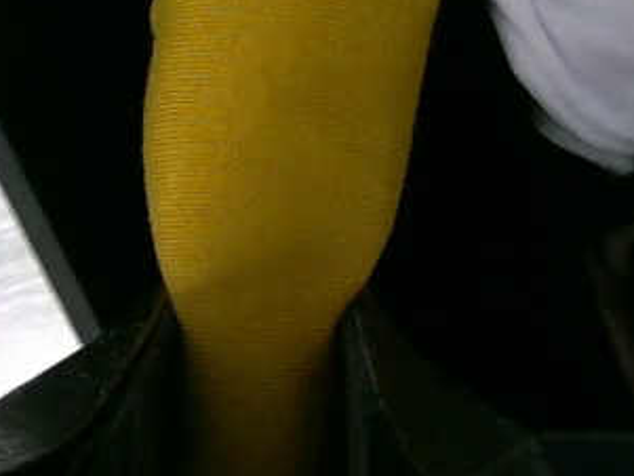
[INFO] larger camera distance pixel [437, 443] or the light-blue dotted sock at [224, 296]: not in frame
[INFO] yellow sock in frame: yes
